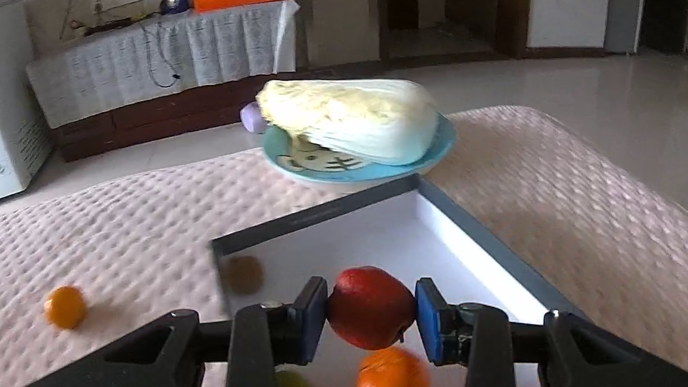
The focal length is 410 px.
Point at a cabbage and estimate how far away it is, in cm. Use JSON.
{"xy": [377, 120], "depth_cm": 37.3}
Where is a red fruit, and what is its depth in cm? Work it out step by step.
Location: (371, 308)
Edge pixels: (334, 286), (404, 331)
Size in pixels = sqrt((404 - 334)**2 + (331 - 286)**2) = 83 px
Physical size ~ 3.0 cm
Depth = focal length * physical size / size in pixels = 410 * 3.0 / 83 = 14.8 cm
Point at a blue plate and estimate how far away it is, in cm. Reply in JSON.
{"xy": [302, 159], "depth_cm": 43.4}
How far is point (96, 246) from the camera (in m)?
0.33
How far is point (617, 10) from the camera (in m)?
2.45
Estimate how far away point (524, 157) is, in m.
0.43
